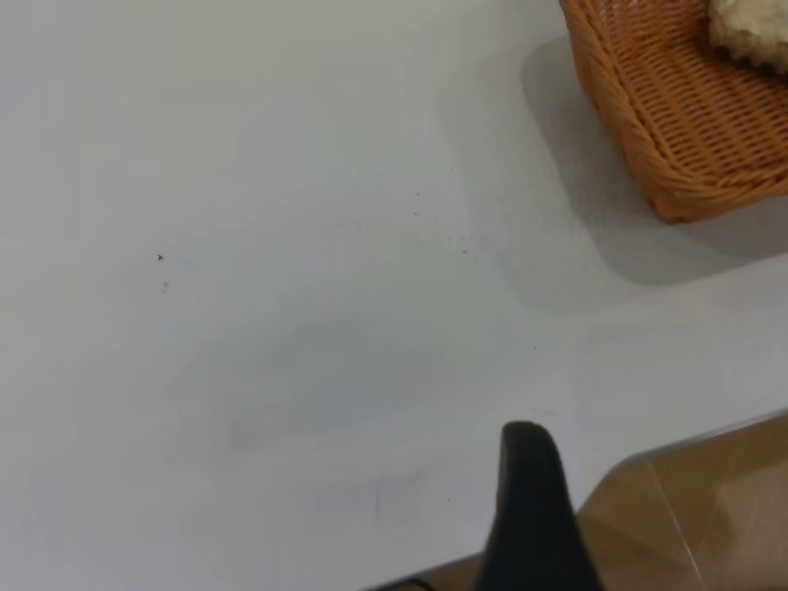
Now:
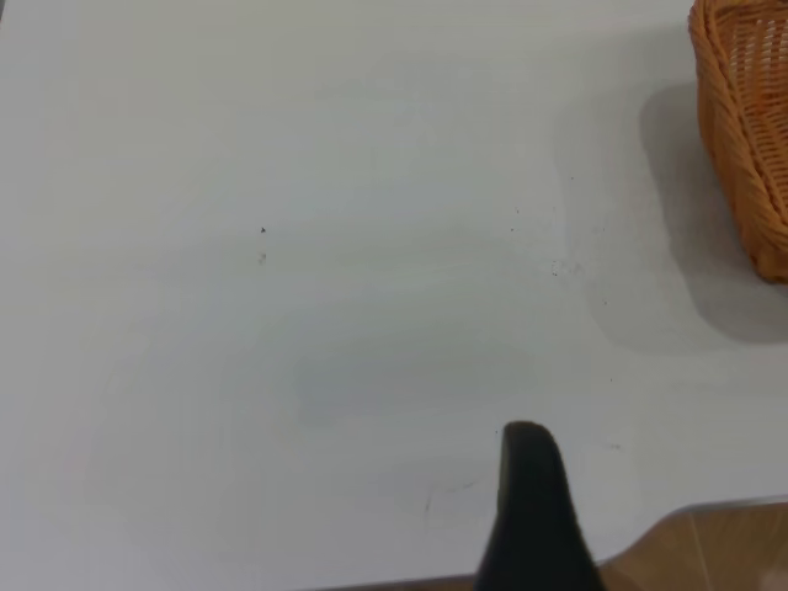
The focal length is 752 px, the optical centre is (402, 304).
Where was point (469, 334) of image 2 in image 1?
[390, 326]
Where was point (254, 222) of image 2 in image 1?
[147, 248]
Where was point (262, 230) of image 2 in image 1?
[159, 258]
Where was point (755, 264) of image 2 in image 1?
[653, 207]
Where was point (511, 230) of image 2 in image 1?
[414, 213]
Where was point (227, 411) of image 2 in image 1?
[154, 452]
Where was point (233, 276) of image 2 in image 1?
[135, 309]
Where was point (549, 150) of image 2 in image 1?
[438, 126]
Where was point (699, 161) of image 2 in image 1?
[585, 114]
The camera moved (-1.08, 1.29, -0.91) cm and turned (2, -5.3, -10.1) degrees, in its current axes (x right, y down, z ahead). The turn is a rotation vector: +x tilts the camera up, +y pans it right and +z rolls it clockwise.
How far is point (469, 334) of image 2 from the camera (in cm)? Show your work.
In image 1: (390, 326)
Lens distortion: small
Corrected for the turn = (390, 326) rotated by (-2, 5.3, 10.1) degrees = (453, 356)
Disparity in y = 356 - 334 = 22 px
Pixels from centre = 356 - 304 = 52 px
Depth = (focal length * move down - pixels from centre * move ahead) / disparity = (752 * 1.29 - 52 * (-0.91)) / 22 = (970.08 - (-47.32)) / 22 = 1017.4 / 22 = 46.2 cm
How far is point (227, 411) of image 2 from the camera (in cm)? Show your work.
In image 1: (154, 452)
Lens distortion: small
Corrected for the turn = (154, 452) rotated by (-2, 5.3, 10.1) degrees = (204, 436)
Disparity in y = 436 - 411 = 25 px
Pixels from centre = 436 - 304 = 132 px
Depth = (focal length * move down - pixels from centre * move ahead) / disparity = (752 * 1.29 - 132 * (-0.91)) / 25 = (970.08 - (-120.12)) / 25 = 1090.2 / 25 = 43.6 cm
